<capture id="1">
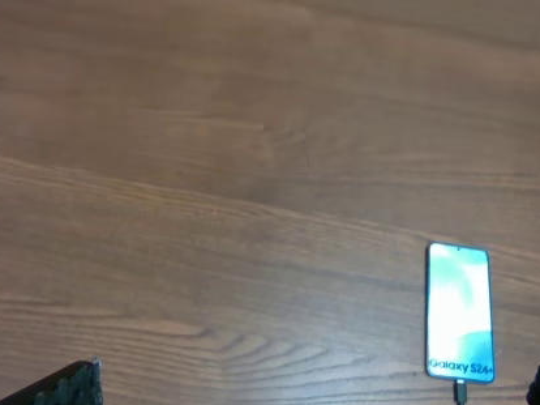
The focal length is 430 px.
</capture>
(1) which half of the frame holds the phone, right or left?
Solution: Right.
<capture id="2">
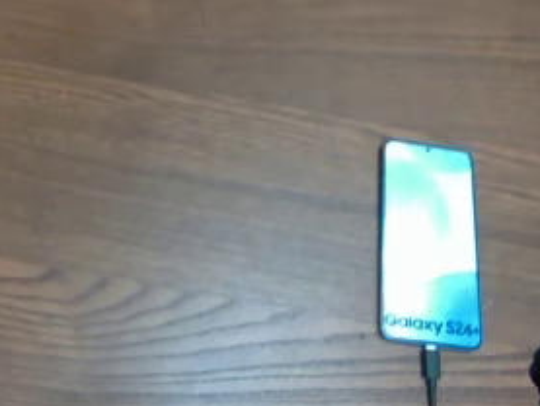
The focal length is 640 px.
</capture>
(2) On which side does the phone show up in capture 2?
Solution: Right.
